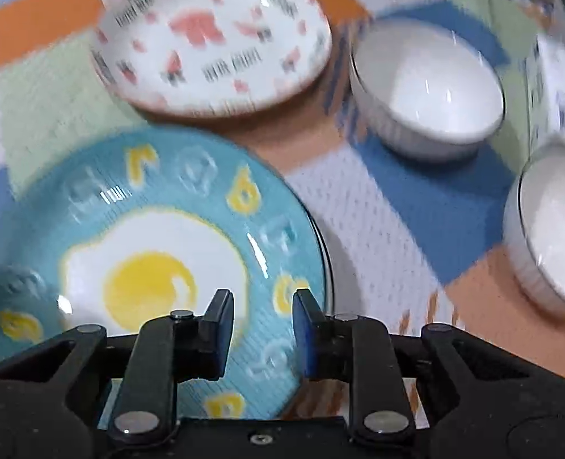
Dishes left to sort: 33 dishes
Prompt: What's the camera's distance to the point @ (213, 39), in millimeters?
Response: 337 mm

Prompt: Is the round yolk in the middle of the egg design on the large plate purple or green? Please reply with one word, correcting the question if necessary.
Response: Yellow

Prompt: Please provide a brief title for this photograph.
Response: Tableware Before a Gripper

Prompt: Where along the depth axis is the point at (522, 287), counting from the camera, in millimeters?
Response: 272 mm

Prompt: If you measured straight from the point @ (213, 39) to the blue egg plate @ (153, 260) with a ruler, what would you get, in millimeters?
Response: 206 mm

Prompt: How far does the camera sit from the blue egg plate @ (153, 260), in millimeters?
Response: 244 mm

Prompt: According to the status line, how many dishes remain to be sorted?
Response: 33 dishes

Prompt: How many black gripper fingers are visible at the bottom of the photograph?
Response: There are two black gripper fingers visible.

